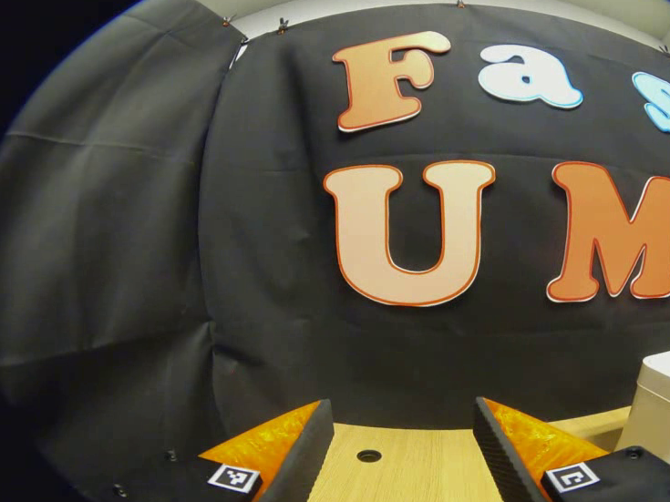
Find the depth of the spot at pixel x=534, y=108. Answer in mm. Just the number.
397
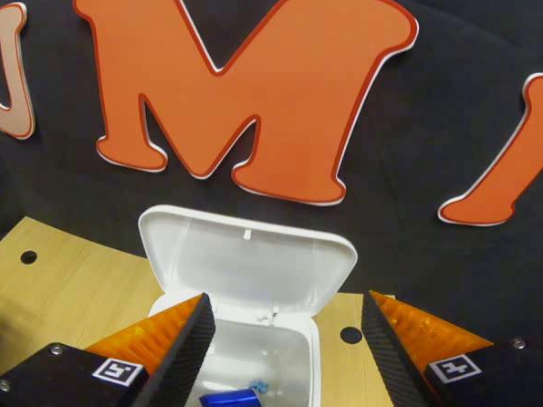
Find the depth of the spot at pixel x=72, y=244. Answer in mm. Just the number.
601
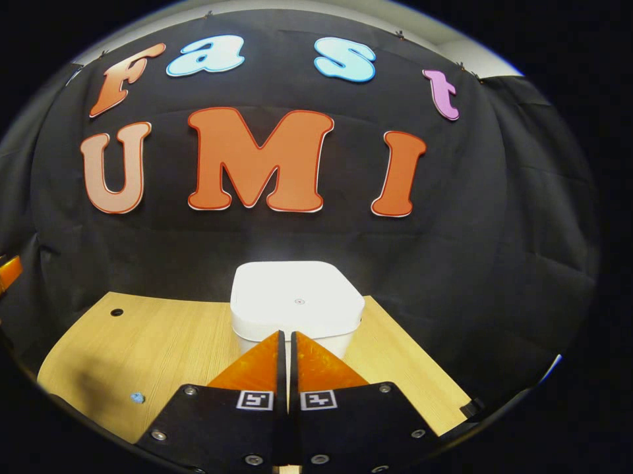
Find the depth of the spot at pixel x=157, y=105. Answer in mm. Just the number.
320
